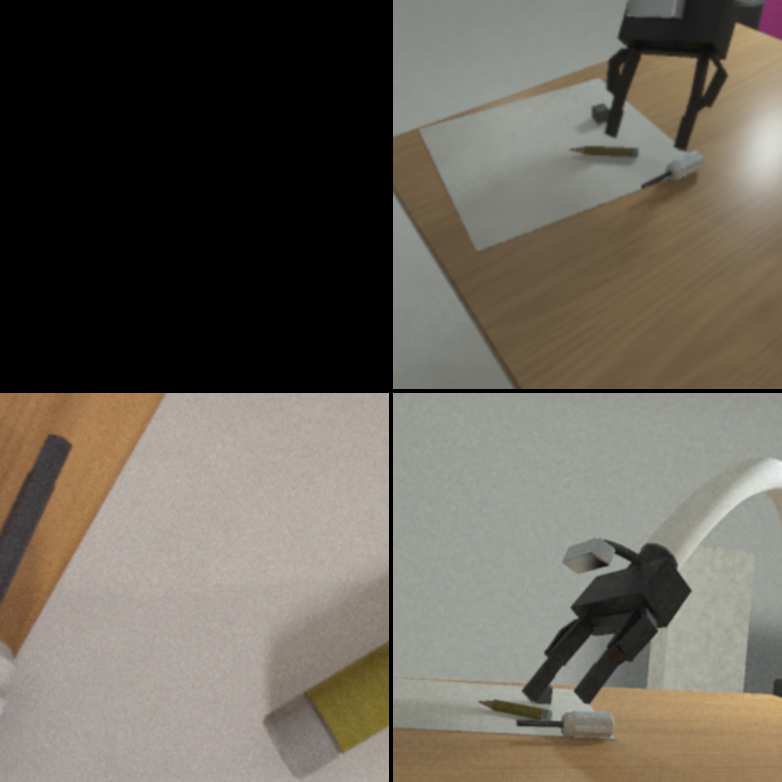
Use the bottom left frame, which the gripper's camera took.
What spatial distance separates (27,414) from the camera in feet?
0.695

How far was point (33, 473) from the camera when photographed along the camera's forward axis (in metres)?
0.185

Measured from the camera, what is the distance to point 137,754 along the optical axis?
17.7cm

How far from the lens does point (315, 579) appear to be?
18.5cm

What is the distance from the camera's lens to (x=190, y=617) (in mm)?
186
